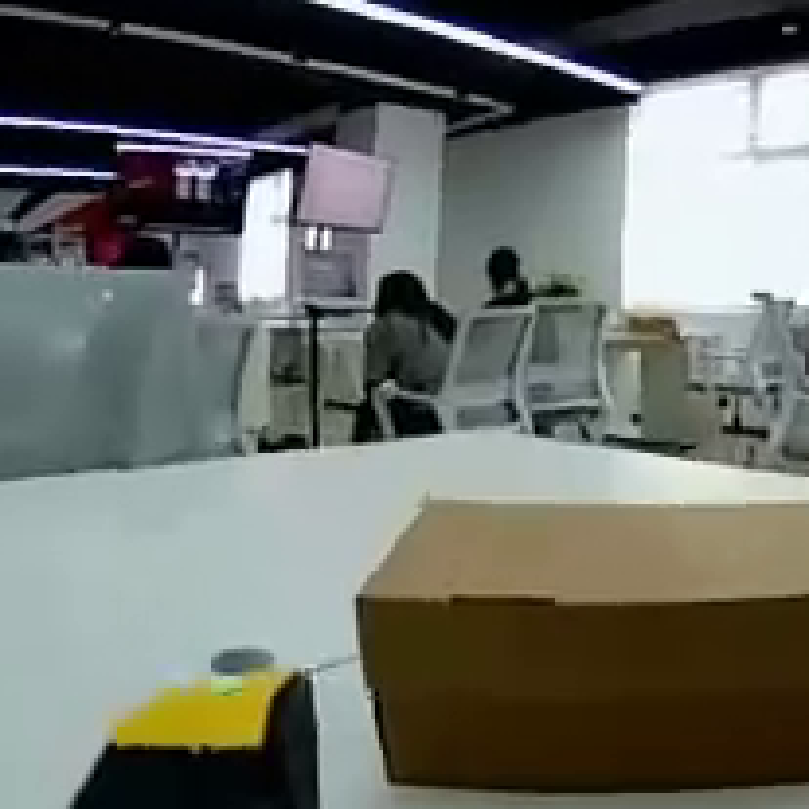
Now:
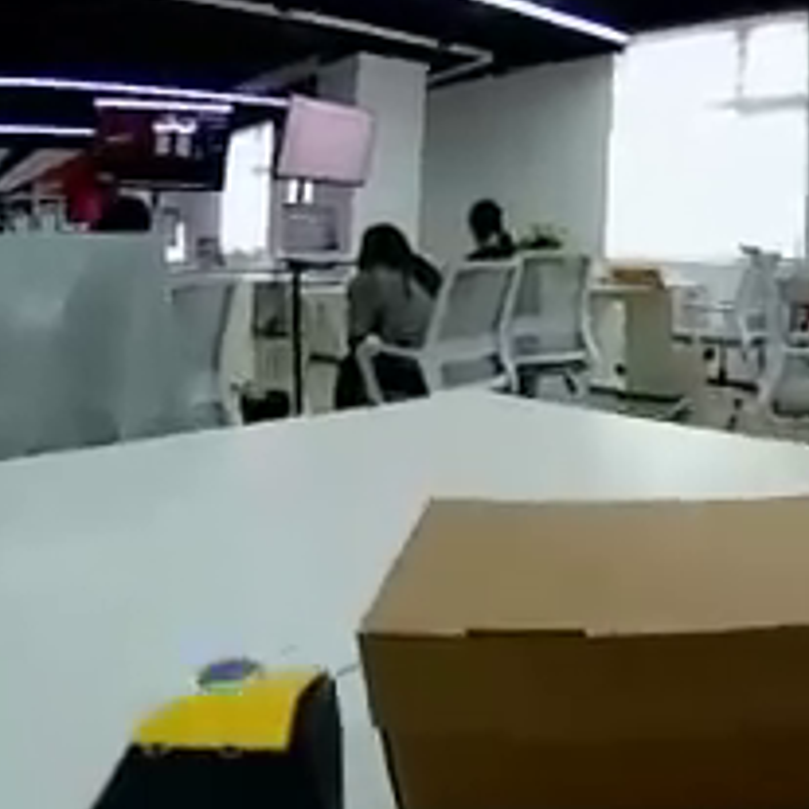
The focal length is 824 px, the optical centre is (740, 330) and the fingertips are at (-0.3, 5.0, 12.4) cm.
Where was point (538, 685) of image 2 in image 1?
[516, 652]
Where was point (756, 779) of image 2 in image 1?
[725, 749]
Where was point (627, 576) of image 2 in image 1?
[602, 560]
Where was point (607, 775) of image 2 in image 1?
[580, 740]
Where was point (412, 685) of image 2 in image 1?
[401, 649]
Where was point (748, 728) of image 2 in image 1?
[709, 697]
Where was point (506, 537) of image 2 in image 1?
[494, 529]
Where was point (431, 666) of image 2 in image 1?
[419, 630]
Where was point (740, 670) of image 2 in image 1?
[698, 638]
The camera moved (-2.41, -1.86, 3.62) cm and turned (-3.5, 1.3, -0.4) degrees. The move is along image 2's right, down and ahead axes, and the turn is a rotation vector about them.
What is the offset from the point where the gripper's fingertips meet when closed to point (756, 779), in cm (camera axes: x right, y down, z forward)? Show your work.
Same point in image 1: (725, 749)
Lens distortion: too large to triangulate
Depth ≈ 28.4 cm
Right of the camera ≈ 0.6 cm
Down from the camera ≈ 17.3 cm
From the fingertips = (right, down, depth) - fingertips = (0.6, 17.3, 28.4) - (-0.3, 5.0, 12.4) = (0.9, 12.3, 16.0) cm
Between the fingers? no
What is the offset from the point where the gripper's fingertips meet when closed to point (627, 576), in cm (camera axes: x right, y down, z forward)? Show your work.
Same point in image 1: (602, 560)
Lens distortion: small
Corrected for the turn = (602, 560) rotated by (3.5, -1.3, 0.4) degrees = (583, 506)
Disparity in y = 506 - 576 = -70 px
Pixels from centre = 506 - 330 = 176 px
Depth = (focal length * move down - pixels from centre * move ahead) / disparity = (824 * (-1.86) - 176 * 3.62) / (-70) = (-1532.64 - 637.12) / (-70) = -2169.76 / (-70) = 31.0 cm
Right of the camera ≈ -4.4 cm
Down from the camera ≈ 9.6 cm
From the fingertips = (right, down, depth) - fingertips = (-4.4, 9.6, 31.0) - (-0.3, 5.0, 12.4) = (-4.1, 4.6, 18.6) cm
Between the fingers? no
